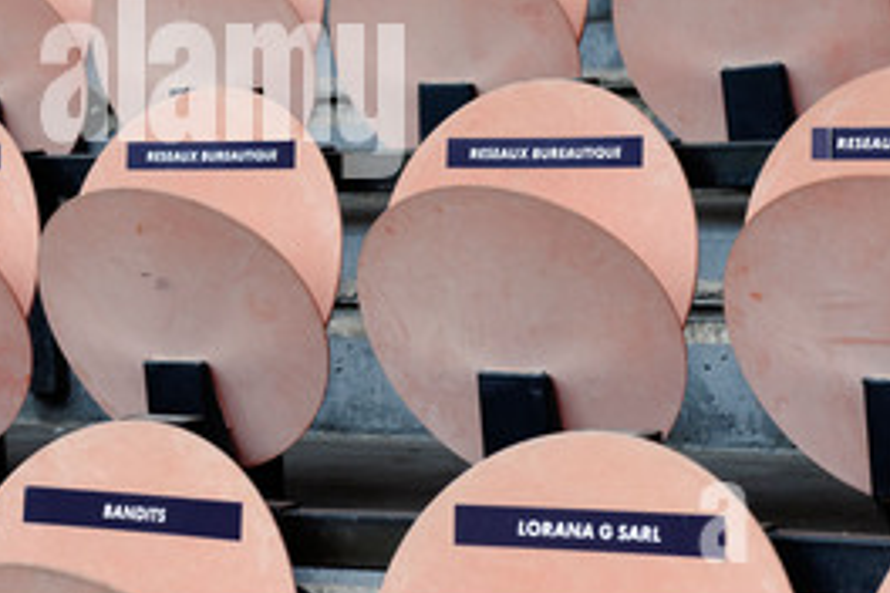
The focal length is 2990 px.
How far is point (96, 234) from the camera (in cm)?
404.9
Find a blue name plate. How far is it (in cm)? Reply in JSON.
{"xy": [588, 530], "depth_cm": 318.6}
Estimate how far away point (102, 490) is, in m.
3.46
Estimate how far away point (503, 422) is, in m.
3.80
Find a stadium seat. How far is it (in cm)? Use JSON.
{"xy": [588, 530], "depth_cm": 318.6}
